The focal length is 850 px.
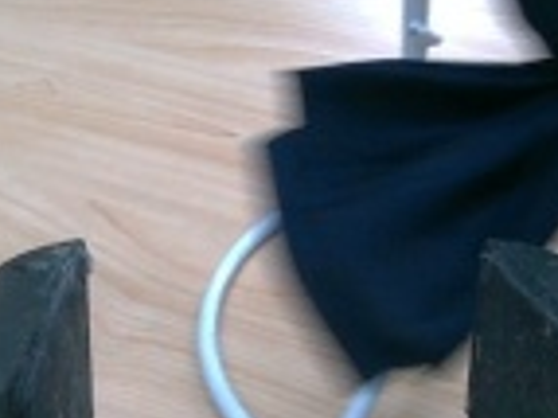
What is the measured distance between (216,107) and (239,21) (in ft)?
0.246

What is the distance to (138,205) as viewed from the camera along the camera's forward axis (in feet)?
0.965

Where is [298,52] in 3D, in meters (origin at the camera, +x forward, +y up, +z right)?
(0.372, 0.067, 0.008)

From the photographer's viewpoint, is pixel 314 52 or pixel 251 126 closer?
pixel 251 126

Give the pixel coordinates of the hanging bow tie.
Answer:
(481,181)

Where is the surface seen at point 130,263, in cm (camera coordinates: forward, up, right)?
(27.1, -1.8, -4.8)

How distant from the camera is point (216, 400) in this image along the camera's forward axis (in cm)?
22.0

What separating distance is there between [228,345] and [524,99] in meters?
0.133

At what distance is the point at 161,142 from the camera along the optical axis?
12.76 inches

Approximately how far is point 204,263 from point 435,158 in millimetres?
147

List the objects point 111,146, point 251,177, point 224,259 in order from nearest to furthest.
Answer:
point 224,259, point 251,177, point 111,146

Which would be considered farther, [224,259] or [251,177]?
[251,177]

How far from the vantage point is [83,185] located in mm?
306

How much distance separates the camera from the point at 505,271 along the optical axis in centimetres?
9.4

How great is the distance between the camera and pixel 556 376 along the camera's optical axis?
0.083m

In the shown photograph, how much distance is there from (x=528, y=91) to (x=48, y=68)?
293mm

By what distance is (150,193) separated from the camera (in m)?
0.299

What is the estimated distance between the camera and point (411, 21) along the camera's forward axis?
0.608ft
